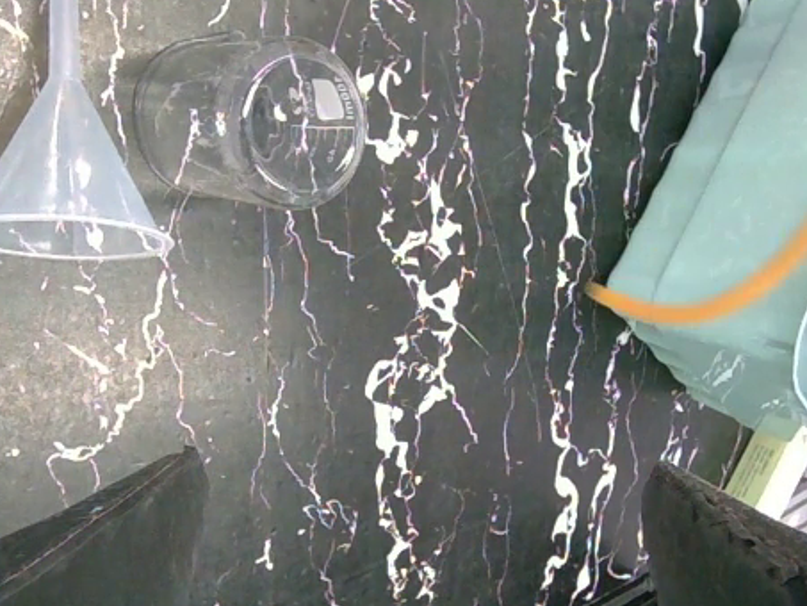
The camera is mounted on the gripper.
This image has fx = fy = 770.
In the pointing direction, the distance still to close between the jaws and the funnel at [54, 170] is 0.11 m.
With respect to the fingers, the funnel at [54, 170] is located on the left.
